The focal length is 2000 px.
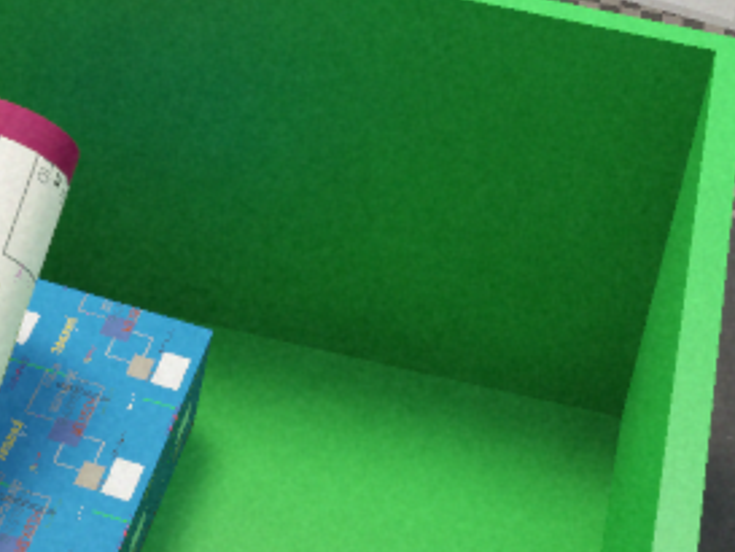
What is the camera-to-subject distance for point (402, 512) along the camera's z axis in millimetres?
929

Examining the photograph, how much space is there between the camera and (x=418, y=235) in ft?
3.13

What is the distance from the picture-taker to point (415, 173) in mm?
934

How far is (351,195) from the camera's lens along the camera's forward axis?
94.9cm
